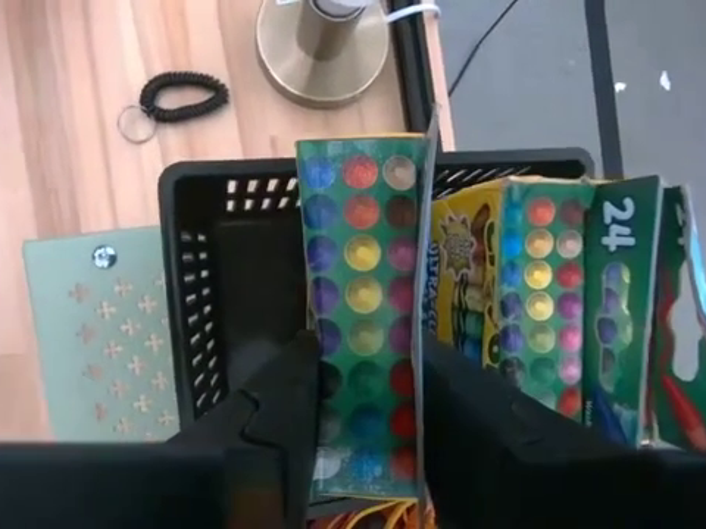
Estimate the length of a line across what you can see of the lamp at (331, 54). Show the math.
Physical span: about 9.4 cm
Edge pixels: (258, 54), (387, 54)
Apparent span = 387 - 258 = 129 px
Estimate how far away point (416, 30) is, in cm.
36.0
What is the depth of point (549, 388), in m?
0.116
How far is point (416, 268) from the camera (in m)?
0.089
